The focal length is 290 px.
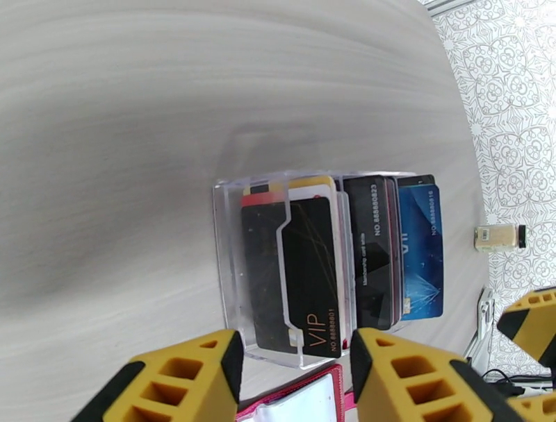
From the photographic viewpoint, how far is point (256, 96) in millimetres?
192

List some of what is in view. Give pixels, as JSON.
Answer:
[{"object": "clear acrylic rack", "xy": [229, 278]}]

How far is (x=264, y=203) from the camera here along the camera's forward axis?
155 mm

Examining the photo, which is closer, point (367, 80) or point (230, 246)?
point (230, 246)

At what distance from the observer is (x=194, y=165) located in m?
0.160

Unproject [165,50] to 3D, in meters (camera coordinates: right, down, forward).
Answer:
(-0.076, -0.099, 0.151)

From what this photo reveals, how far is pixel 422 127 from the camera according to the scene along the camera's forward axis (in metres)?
0.361

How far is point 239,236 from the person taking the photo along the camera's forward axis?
16.7 cm

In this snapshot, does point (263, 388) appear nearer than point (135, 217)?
No

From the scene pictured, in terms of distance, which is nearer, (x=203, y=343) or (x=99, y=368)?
(x=203, y=343)

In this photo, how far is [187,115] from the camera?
0.159m

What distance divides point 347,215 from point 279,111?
0.099 meters

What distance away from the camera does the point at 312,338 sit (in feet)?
0.460

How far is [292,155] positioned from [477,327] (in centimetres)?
56.3

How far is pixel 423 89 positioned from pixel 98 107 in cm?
43.7

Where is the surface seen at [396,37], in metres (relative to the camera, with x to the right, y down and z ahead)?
(0.171, -0.263, 0.368)

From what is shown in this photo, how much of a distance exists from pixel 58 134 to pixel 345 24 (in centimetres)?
30.7

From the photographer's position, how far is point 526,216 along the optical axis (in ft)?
1.553
